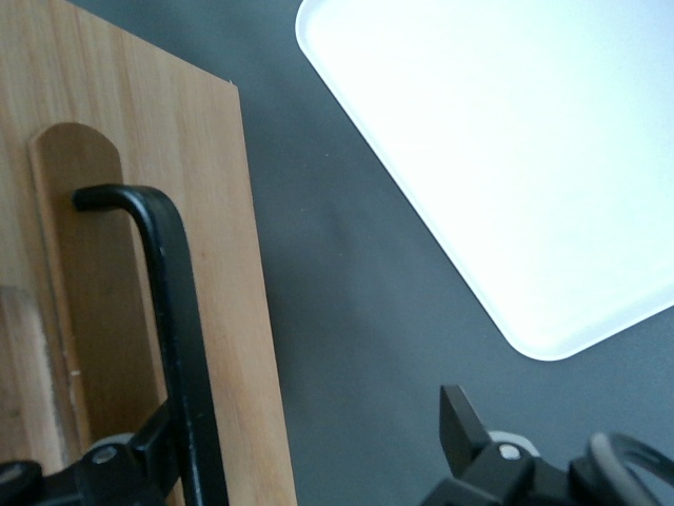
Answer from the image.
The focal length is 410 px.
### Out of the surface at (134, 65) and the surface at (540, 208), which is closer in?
the surface at (134, 65)

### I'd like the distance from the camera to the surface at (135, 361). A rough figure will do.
140 millimeters

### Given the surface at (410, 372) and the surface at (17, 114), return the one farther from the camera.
the surface at (410, 372)

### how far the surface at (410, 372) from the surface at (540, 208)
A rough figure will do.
188 millimeters

